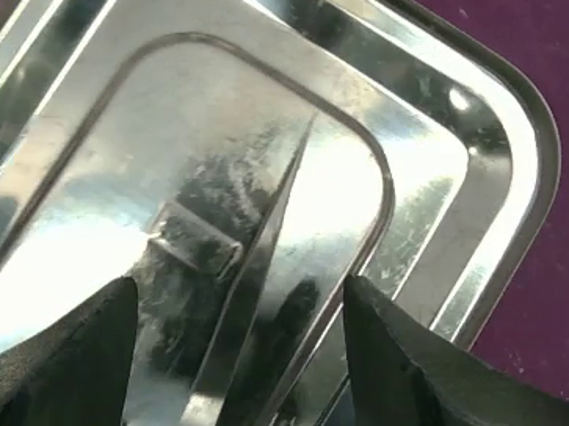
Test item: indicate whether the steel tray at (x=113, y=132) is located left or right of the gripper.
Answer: left
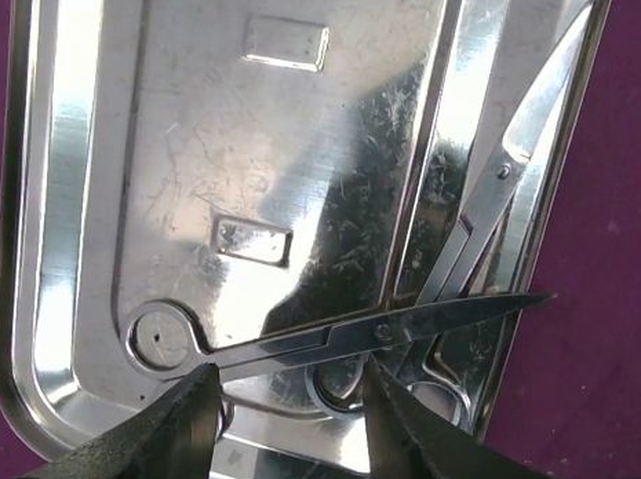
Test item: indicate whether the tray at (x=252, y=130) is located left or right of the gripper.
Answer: left
